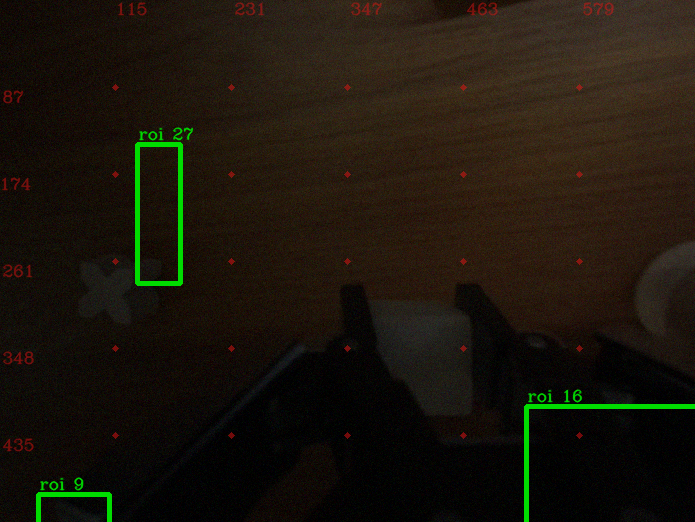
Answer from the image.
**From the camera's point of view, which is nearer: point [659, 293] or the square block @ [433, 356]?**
The square block @ [433, 356].

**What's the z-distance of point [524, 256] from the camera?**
21.4 centimeters.

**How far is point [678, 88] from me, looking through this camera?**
19.6 centimeters.

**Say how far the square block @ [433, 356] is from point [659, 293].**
9.5 centimeters.

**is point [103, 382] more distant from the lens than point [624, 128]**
Yes.

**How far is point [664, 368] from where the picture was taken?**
11.7 centimeters.

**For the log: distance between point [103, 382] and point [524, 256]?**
20.4 centimeters.

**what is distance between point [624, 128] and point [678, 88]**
2.1 centimeters.

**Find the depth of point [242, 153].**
22.8 centimeters.

